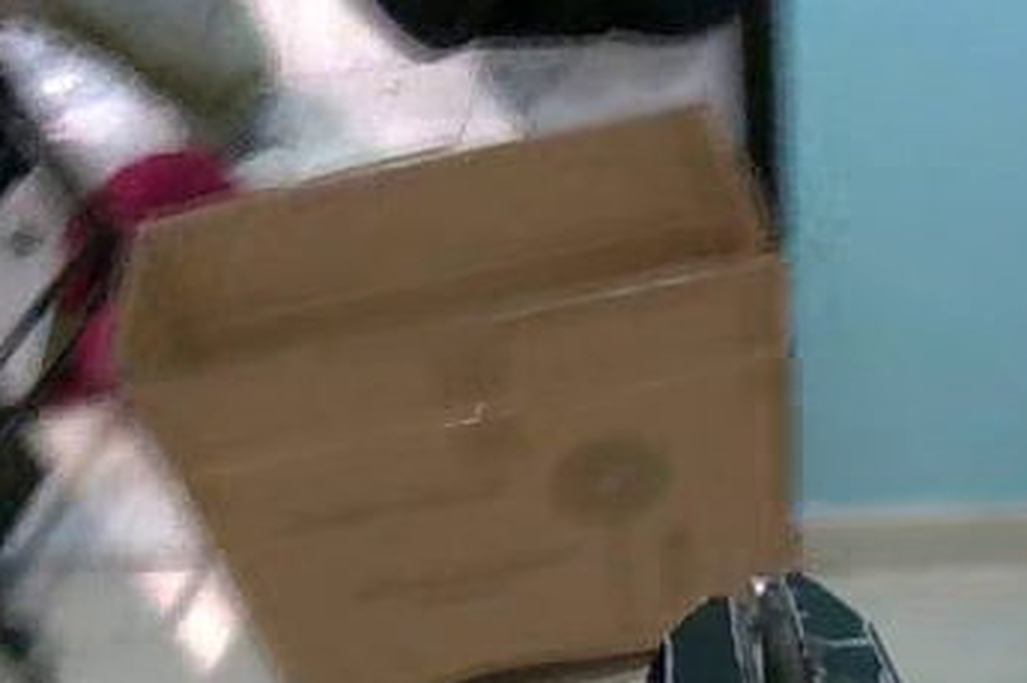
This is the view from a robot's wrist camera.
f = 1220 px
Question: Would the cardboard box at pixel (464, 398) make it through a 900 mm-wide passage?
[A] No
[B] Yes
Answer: B

